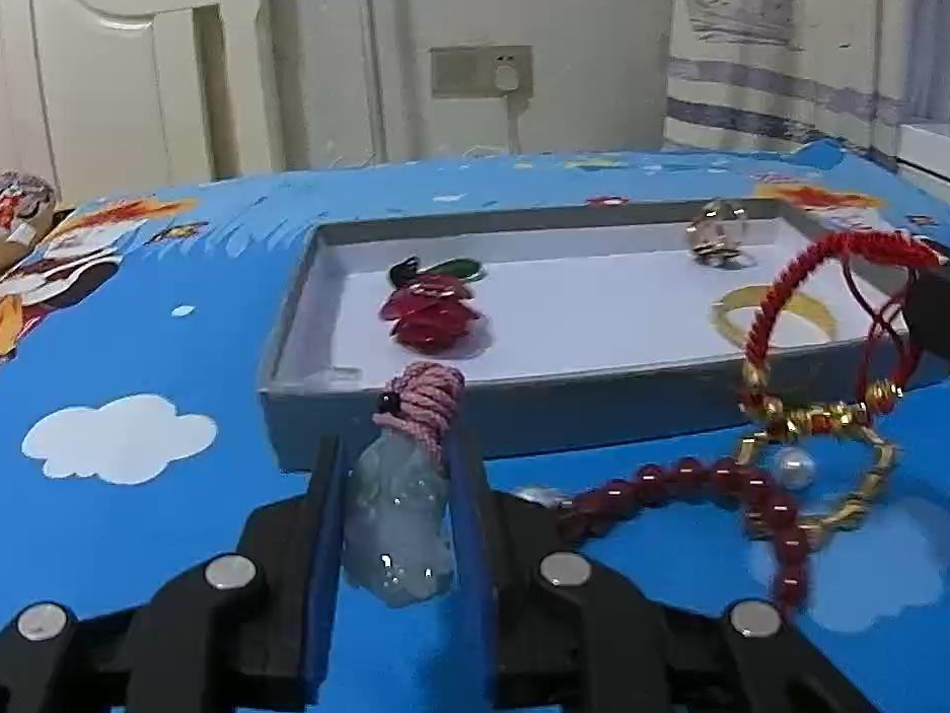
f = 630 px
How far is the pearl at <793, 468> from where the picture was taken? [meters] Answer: 0.166 m
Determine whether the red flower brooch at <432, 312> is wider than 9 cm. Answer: no
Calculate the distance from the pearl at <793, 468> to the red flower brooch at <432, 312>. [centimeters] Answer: 15.5 cm
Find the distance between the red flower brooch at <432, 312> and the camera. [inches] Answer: 10.3 in
